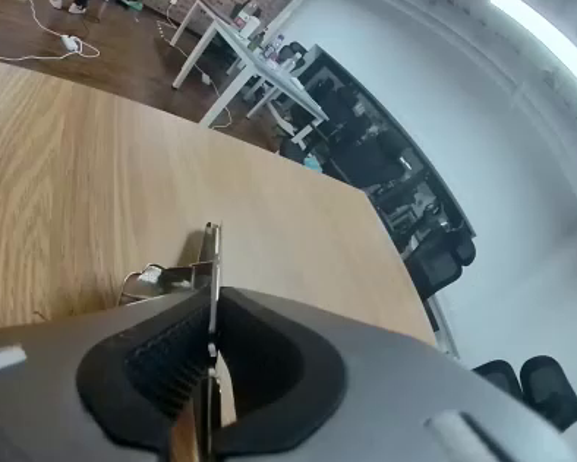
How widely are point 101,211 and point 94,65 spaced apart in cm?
167.5

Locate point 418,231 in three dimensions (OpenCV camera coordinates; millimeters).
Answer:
(1007, 30, 1709)

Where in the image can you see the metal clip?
(213, 256)

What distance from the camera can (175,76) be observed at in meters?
1.470

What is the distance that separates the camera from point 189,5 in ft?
6.464

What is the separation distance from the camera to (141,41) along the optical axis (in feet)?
4.291

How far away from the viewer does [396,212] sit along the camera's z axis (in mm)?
2414

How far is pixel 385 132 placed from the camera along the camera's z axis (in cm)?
139.9

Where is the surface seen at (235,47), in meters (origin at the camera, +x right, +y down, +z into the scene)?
(-0.255, -1.091, 1.010)

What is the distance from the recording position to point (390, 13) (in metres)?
1.903

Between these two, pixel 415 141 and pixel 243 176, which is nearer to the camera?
pixel 243 176

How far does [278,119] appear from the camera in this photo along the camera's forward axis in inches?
108.34

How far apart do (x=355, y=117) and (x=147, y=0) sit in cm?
334.9

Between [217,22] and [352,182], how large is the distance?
144.6cm

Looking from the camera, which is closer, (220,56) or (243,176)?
(243,176)

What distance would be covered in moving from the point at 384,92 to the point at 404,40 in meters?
0.693

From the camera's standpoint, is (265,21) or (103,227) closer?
(103,227)

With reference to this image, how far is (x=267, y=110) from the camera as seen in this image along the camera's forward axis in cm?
282.3
